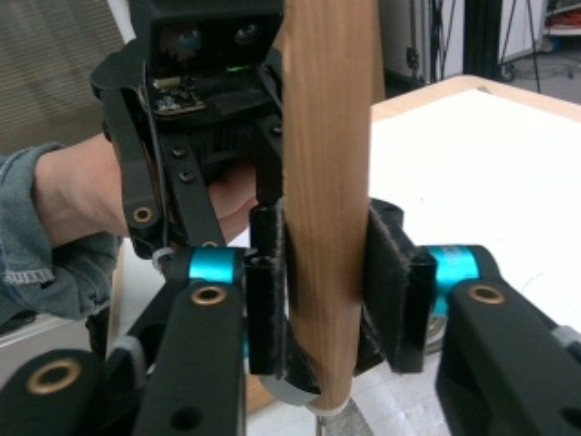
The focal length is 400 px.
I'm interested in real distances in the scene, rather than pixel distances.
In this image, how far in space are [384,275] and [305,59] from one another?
0.046 m

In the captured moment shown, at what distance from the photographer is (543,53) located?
2.343 meters

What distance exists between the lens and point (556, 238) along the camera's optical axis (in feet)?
0.982

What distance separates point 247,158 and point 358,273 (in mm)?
91

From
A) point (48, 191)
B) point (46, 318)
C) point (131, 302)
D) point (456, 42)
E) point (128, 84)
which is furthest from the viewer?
point (456, 42)

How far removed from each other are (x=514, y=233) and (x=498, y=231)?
12mm

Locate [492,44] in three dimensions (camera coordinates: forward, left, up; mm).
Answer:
(1242, -634, 544)

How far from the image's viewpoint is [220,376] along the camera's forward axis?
0.051 m

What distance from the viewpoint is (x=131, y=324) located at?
0.325 m

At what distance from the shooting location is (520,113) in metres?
0.474

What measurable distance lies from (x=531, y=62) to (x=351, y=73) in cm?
273.2

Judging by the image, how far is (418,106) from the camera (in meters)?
0.573

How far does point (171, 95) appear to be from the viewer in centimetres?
13.7

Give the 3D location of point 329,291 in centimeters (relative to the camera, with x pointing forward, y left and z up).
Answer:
(8.9, -0.9, -1.7)

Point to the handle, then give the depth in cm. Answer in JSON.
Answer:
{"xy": [329, 182], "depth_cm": 8.1}

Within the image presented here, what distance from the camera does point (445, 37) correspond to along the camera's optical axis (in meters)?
1.259

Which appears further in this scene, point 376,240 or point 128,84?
point 128,84

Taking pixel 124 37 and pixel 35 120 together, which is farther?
pixel 35 120
